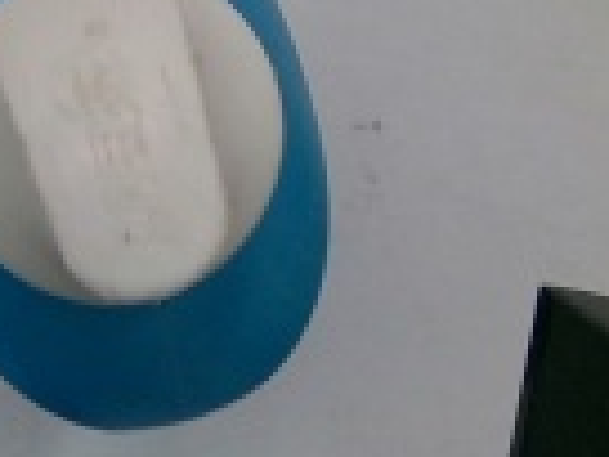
### Depth ordering question: the point at [150, 194] in front of the point at [472, 47] relative to the camera? Return a boolean.
true

### What is the distance between the camera and the point at [427, 15] in cm? Digits only.
29.8

### What's nearer the camera in this picture, the point at [150, 356] or the point at [20, 15]?
point at [20, 15]

### Range to the point at [105, 60] in cm? Digits only.
8.6

### Need depth of the point at [597, 29] from the camera. (Unit: cm) Digits only.
30.8

### The point at [105, 60] from the point at [150, 194], distance in cm? Digits only.
1.3

